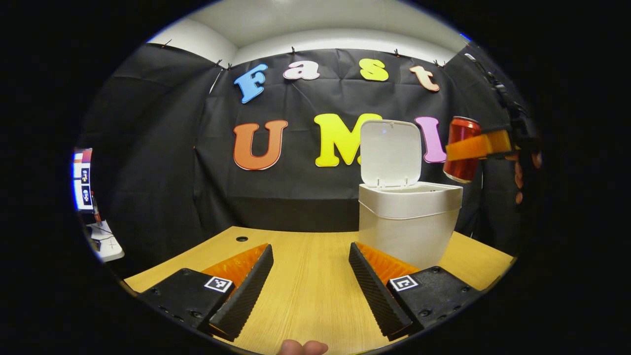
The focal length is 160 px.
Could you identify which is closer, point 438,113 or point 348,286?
point 348,286

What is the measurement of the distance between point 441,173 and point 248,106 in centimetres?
110.3

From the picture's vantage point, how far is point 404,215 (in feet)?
0.64

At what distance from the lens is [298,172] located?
2.229 feet

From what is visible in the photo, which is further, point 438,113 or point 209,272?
point 438,113

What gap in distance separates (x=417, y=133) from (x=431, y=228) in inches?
11.31

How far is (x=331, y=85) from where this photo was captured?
686mm

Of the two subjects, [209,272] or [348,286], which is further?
[348,286]

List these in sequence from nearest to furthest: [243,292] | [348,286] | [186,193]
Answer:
[243,292] < [348,286] < [186,193]

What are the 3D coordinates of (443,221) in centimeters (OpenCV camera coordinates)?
(21.4, 7.4, 18.5)

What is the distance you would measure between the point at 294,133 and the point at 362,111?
35.6 cm

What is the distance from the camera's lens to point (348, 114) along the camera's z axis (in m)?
0.68

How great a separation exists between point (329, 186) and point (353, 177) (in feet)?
0.37

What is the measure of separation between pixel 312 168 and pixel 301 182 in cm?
8.4

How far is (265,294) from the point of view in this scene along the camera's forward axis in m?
0.25

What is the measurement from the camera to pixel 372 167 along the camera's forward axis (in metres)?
0.37

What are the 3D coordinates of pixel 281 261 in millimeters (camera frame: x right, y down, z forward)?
(-96, 268, 405)

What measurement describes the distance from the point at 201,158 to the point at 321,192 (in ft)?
2.06

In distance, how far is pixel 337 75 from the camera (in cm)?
68.4

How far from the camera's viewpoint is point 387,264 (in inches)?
3.82

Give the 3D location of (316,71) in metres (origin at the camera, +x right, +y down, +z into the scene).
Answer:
(0.018, -0.708, 0.692)

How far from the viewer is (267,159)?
0.69 meters

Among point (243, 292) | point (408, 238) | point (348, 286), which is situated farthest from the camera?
point (348, 286)
